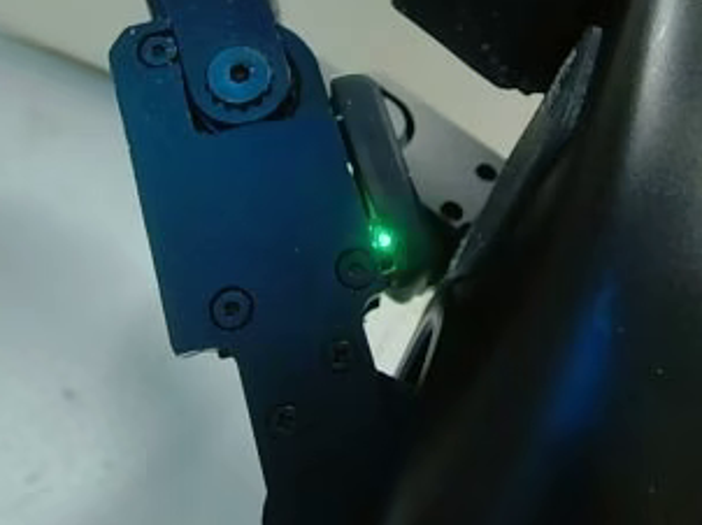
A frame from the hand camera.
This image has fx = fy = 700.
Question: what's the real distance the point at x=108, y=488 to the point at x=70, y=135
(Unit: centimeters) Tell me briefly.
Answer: 9.7 centimeters or so.

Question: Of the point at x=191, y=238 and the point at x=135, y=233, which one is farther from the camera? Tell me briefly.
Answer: The point at x=135, y=233.

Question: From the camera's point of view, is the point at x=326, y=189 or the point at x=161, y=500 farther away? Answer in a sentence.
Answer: I'd go with the point at x=161, y=500.

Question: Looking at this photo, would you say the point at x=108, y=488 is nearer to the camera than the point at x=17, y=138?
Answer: yes

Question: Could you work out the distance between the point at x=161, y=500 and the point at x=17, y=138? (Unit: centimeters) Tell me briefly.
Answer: Roughly 10.1 centimeters in a straight line.

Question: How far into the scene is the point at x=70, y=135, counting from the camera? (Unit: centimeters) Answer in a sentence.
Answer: The camera is 19.1 centimeters from the point at x=70, y=135.

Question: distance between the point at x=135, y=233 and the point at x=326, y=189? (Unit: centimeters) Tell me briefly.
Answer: Looks like 11.6 centimeters.

